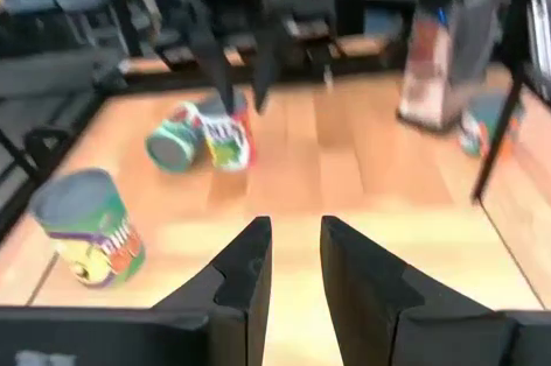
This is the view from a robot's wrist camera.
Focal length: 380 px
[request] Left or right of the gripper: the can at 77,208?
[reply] left
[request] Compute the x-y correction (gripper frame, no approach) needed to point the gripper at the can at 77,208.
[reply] 5.9 inches left; 3.0 inches down
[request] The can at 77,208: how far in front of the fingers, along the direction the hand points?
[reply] ~6.5 inches
